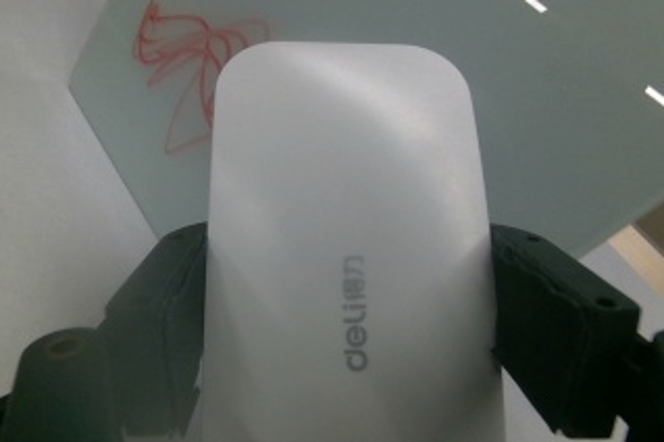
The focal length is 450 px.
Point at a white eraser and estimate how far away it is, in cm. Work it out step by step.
Position in the image: (352, 380)
Endpoints: (209, 260), (490, 260)
Size in the image = 490 - 209 = 281 px
Real size ≈ 5.0 cm
Depth = focal length * real size / size in the image = 450 * 5.0 / 281 = 8.0 cm
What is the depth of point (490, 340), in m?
0.080
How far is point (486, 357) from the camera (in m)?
0.079
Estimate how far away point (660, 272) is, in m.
0.409
